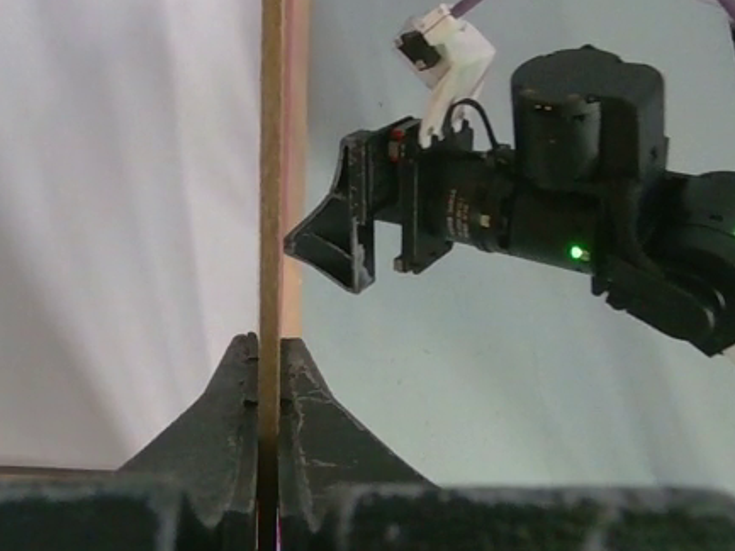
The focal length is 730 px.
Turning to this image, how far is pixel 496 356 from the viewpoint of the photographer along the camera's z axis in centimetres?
63.1

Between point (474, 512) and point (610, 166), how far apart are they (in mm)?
358

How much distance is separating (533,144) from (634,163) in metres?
0.048

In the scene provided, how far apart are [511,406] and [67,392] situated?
36.4 cm

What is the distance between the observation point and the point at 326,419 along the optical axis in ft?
0.321

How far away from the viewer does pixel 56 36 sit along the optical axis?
0.475 meters

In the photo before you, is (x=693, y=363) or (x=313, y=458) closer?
(x=313, y=458)

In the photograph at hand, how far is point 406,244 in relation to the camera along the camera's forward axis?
18.13 inches

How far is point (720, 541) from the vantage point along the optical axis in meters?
0.035

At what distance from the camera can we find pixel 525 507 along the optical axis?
3.5cm

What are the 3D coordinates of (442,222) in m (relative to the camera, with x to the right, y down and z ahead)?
(0.044, -0.032, 0.448)

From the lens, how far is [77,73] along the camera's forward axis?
0.478 meters

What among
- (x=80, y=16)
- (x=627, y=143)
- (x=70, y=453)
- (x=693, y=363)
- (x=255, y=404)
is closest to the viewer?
(x=255, y=404)

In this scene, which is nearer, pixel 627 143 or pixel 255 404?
pixel 255 404

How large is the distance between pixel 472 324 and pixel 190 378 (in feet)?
0.823

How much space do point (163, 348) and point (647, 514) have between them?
1.518 feet

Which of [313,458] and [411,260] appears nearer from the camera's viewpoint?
[313,458]

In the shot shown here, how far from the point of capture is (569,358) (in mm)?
681

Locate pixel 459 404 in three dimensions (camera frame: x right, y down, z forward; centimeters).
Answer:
(7.2, 10.3, 59.9)

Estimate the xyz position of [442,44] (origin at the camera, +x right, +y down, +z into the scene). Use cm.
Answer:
(4.2, -13.2, 42.2)

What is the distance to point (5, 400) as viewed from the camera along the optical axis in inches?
16.21

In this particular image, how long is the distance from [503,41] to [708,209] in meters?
0.416

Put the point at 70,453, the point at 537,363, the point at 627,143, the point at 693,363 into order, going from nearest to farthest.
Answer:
the point at 627,143, the point at 70,453, the point at 537,363, the point at 693,363
